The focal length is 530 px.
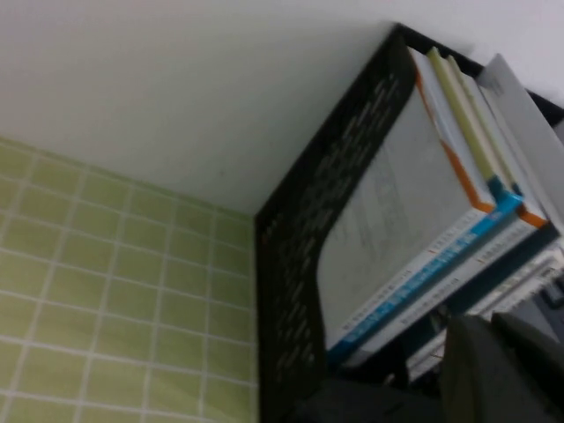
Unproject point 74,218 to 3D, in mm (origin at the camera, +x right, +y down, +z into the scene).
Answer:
(-206, 1, 532)

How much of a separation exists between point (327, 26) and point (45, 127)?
299 mm

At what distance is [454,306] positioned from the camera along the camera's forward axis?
435 mm

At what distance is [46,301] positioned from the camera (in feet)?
1.494

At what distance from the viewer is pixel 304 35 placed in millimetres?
510

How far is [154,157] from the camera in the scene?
589 millimetres

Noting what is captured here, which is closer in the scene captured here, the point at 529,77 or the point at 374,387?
the point at 374,387

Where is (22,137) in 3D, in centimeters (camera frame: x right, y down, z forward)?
(-26.8, -8.1, 55.6)

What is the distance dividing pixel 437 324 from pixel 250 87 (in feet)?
0.947

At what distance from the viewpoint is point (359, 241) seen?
1.453 ft

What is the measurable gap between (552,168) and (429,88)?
4.40 inches

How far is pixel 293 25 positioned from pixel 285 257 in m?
0.229

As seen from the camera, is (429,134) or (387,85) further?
(387,85)

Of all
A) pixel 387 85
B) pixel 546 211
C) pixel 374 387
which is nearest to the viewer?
pixel 546 211

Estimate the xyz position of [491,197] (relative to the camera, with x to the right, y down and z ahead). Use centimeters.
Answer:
(13.9, -1.3, 36.2)

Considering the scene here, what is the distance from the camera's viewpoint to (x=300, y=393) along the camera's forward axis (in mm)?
441

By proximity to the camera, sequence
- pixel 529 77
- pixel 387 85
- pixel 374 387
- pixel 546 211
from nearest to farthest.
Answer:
pixel 546 211 → pixel 374 387 → pixel 387 85 → pixel 529 77

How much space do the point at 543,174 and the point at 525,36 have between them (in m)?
0.189

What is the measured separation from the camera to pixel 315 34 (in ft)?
1.673

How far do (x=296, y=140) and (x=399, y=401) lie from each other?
0.955ft

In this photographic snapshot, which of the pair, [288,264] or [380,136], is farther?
[288,264]

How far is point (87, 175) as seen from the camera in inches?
22.79

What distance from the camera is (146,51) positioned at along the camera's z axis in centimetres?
50.5
